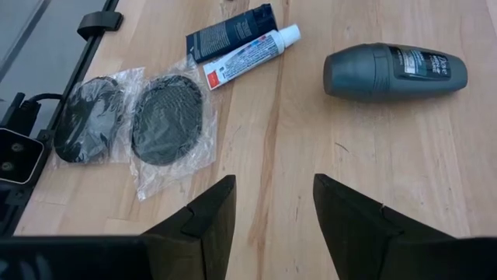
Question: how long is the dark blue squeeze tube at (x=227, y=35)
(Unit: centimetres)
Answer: 10.0 centimetres

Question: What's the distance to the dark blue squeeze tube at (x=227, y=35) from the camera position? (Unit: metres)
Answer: 0.255 metres

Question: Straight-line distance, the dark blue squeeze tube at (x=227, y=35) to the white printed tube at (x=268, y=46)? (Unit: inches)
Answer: 1.8 inches

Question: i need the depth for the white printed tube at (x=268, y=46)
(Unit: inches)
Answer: 9.5 inches

